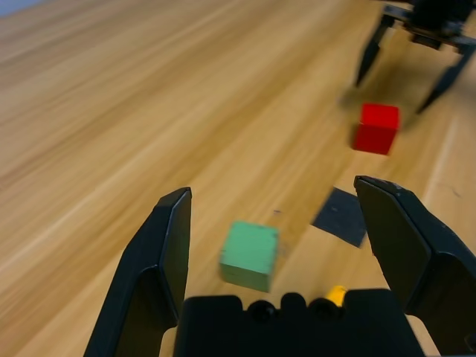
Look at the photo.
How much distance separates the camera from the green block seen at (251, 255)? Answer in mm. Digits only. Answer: 228
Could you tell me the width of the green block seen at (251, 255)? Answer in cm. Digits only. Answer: 4.3
